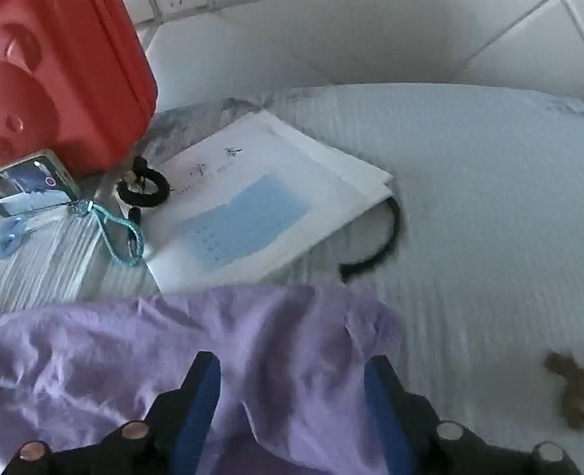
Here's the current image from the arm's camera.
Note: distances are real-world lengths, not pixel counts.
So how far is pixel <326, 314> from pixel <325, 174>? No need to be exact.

approx. 147 mm

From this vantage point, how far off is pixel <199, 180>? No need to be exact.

approx. 326 mm

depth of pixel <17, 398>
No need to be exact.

approx. 210 mm

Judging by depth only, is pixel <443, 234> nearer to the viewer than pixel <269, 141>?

yep

